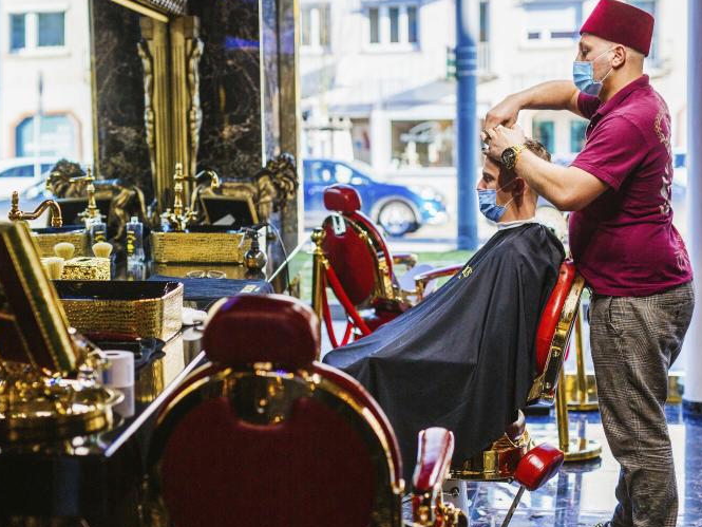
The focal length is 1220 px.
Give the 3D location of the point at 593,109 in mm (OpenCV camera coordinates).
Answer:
(716, -455, 3622)

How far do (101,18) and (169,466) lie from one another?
297 centimetres

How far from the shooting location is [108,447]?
1993 millimetres

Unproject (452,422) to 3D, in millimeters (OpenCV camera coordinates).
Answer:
(266, 418, 3200)

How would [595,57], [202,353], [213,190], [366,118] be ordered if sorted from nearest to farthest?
1. [202,353]
2. [595,57]
3. [213,190]
4. [366,118]

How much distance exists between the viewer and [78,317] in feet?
9.15

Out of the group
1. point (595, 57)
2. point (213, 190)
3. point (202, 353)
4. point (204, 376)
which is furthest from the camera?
point (213, 190)

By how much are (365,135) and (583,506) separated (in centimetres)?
306

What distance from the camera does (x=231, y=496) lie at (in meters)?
1.96

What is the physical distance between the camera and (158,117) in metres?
5.15

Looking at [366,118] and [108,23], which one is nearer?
[108,23]

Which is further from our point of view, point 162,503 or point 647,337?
point 647,337

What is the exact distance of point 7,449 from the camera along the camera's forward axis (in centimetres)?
199

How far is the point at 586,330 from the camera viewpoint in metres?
6.85

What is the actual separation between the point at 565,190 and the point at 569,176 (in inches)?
1.5

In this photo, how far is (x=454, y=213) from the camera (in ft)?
22.1

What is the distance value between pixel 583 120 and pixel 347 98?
1.26 meters

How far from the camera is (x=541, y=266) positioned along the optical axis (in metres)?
3.31

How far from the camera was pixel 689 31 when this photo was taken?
5194 millimetres

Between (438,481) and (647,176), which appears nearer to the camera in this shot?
(438,481)

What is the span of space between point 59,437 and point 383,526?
0.57 metres

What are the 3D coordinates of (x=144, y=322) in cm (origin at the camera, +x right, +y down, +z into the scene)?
(-48, 14, 281)

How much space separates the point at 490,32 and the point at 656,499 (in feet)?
12.2
